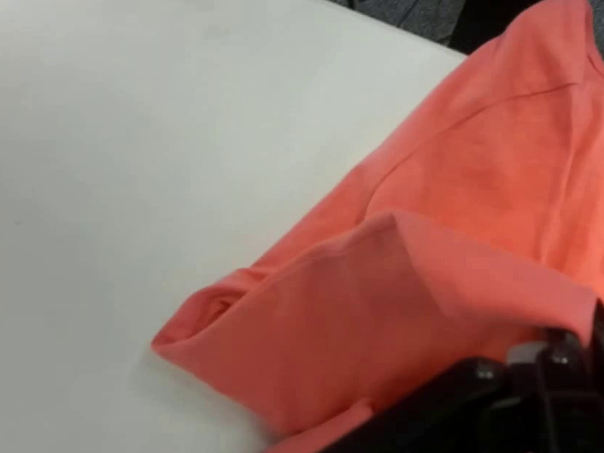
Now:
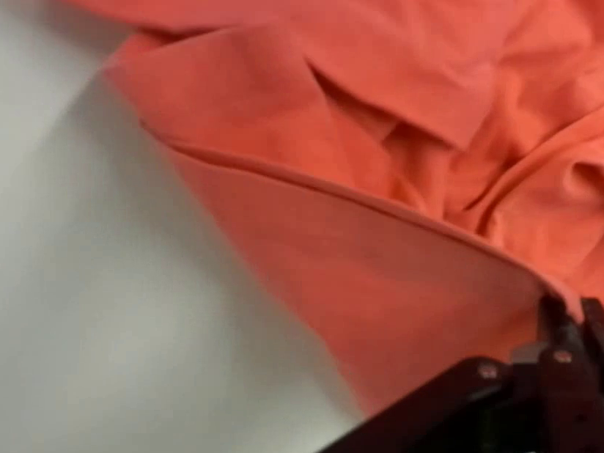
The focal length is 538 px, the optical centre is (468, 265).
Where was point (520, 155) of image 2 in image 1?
out of view
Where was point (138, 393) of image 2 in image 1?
out of view
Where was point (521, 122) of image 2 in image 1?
out of view
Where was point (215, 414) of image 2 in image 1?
out of view
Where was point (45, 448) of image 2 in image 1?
out of view
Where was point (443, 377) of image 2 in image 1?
on the gripper
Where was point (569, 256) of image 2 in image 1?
out of view
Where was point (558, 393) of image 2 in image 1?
on the gripper
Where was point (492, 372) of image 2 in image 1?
on the gripper
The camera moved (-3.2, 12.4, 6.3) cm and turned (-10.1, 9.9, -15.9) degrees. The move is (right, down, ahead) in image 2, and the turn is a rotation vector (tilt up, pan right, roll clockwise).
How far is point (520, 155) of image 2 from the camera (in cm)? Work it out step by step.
In image 1: out of view, so can't triangulate
Depth ≈ 24.4 cm
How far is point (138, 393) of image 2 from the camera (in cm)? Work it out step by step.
In image 1: out of view, so can't triangulate
Depth ≈ 22.4 cm
